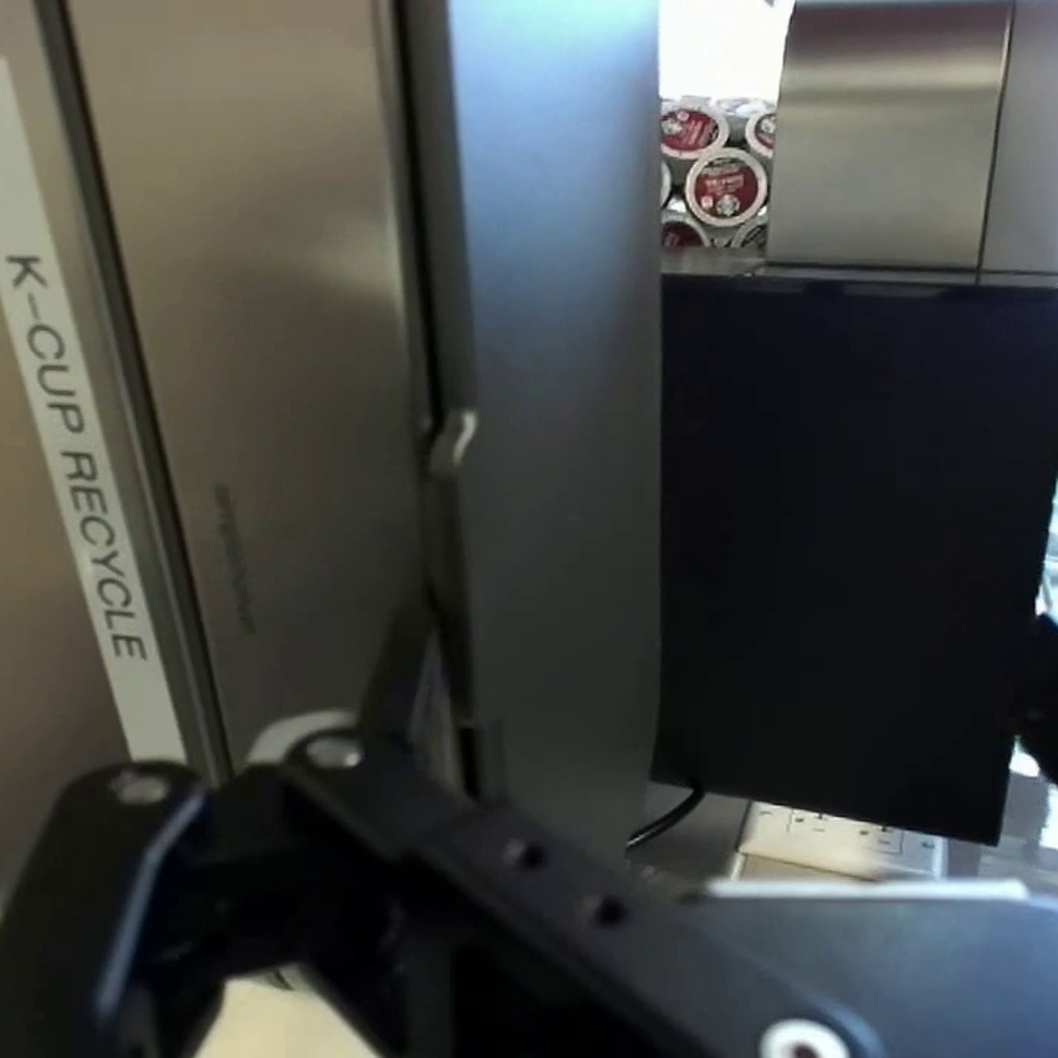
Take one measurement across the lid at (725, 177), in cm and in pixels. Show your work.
Physical span ≈ 4.8 cm
Edges: (725, 149), (725, 227)
Span in pixels = 227 - 149 = 78 px
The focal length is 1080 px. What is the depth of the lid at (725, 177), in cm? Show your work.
Depth = focal length × physical span / span in pixels = 1080 × 4.8 / 78 = 66.5 cm
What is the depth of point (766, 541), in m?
0.456
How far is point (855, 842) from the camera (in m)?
0.585
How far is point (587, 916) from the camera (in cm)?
8.4
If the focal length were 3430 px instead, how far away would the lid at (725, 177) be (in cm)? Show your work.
Depth = focal length × physical span / span in pixels = 3430 × 4.8 / 78 = 211.1 cm
